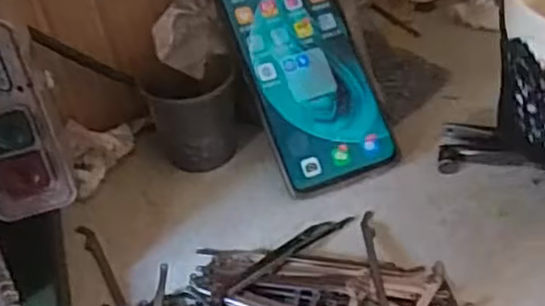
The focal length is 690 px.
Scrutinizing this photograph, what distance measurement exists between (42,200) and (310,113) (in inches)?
6.53

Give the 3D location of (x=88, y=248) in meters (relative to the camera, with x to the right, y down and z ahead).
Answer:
(-0.108, 0.056, 0.420)

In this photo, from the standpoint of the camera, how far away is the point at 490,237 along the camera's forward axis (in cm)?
38.9

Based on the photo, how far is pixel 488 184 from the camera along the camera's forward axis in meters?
0.419

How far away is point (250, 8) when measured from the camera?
44.6 centimetres

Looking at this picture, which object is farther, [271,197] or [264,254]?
[271,197]

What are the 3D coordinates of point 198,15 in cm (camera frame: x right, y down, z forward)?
(-4.7, -8.9, 45.0)

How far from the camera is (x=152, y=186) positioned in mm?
458

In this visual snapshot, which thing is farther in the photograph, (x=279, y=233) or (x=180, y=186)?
(x=180, y=186)

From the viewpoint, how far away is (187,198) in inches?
17.57

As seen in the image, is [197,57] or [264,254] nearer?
[264,254]

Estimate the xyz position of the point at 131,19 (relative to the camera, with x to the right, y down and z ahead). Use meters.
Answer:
(-0.090, -0.086, 0.451)

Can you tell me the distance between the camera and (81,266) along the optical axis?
1.341 feet

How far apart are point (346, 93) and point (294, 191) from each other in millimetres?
71

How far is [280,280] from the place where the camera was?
372 mm

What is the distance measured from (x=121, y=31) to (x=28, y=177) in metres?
0.135

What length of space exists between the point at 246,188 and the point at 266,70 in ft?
0.252

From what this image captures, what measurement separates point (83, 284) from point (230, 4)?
0.192 m

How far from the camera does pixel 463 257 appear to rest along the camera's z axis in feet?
1.244

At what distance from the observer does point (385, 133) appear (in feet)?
1.429

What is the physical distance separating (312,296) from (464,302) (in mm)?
78
